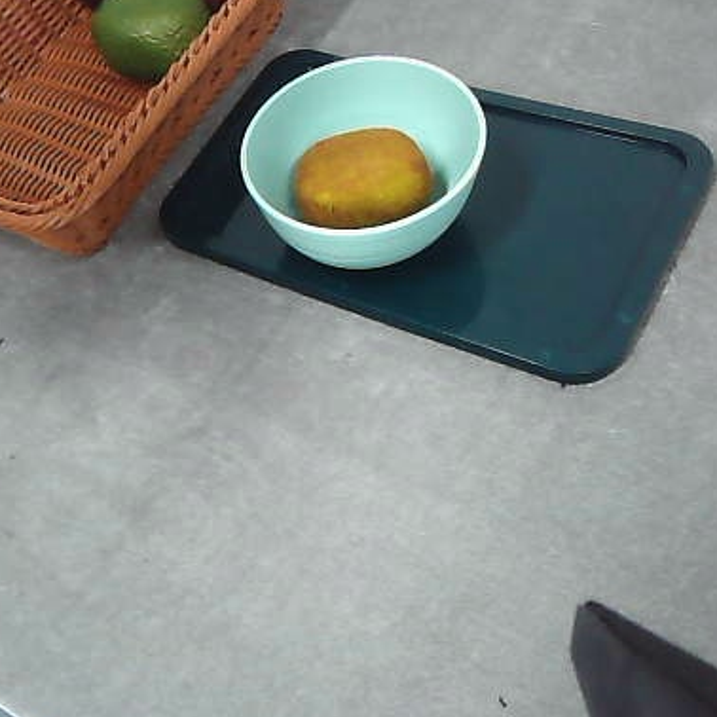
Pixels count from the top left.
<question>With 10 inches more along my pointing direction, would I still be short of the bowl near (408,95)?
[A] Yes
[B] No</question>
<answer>[A]</answer>
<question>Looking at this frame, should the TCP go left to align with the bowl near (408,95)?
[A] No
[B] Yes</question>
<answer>[A]</answer>
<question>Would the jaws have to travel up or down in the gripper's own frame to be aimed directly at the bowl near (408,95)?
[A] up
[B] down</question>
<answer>[A]</answer>
